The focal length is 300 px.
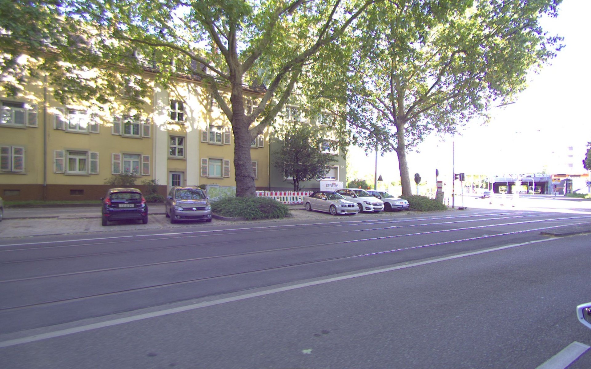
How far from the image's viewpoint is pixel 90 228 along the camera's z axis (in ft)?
37.5

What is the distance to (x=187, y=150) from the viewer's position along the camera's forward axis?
2599 centimetres

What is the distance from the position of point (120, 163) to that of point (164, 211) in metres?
11.2

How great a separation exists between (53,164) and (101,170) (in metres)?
2.87

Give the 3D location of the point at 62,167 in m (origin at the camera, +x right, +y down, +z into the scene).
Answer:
(-16.73, -1.35, 21.51)

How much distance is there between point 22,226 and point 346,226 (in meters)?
12.3

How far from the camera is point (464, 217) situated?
14.9 meters

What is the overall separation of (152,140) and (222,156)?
5899mm

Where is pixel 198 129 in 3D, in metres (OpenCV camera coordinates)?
(-8.74, -4.84, 26.65)

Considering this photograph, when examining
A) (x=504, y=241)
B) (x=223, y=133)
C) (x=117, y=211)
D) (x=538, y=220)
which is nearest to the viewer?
(x=504, y=241)

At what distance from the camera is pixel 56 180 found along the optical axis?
21340 mm

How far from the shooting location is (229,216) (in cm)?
1435

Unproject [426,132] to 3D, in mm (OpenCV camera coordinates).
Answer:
(13978, -5688, 32837)

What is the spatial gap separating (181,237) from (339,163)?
2761 cm

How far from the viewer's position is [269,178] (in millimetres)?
30013

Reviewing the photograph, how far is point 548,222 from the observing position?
1300 centimetres

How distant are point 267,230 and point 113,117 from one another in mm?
19526

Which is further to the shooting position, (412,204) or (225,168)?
(225,168)

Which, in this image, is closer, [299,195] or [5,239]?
[5,239]

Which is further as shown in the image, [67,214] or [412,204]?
[412,204]

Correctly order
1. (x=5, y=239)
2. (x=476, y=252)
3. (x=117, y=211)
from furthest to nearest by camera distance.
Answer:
(x=117, y=211) > (x=5, y=239) > (x=476, y=252)

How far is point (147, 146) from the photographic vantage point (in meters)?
24.5

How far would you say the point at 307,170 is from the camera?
97.7 feet
